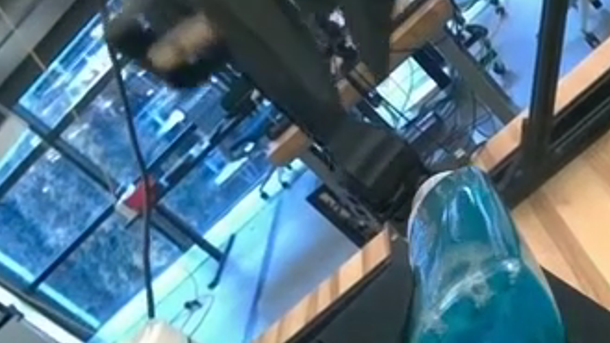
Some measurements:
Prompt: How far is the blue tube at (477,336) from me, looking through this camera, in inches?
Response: 2.8

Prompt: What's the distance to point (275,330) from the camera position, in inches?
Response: 34.6

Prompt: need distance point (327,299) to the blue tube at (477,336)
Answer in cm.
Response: 76.6

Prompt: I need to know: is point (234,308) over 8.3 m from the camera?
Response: No.

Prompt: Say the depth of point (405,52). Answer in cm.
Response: 190.3

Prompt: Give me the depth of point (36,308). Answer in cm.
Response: 529.1

